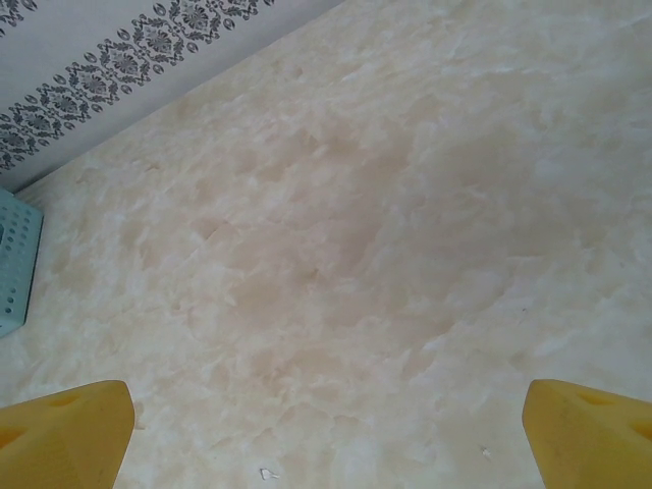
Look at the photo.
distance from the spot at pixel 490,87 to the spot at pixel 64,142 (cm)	62
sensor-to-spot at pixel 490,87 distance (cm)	34
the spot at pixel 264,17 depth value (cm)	50
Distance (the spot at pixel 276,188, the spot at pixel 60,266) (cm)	34
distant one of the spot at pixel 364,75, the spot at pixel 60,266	spot at pixel 60,266
